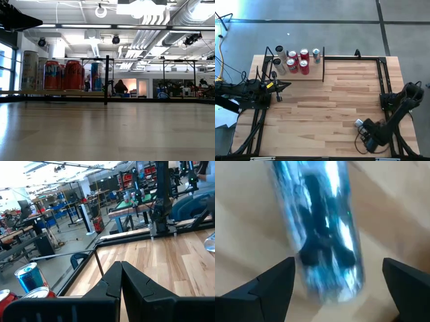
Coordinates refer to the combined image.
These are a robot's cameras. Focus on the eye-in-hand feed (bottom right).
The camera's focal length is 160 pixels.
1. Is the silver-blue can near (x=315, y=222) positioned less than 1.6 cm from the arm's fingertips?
No
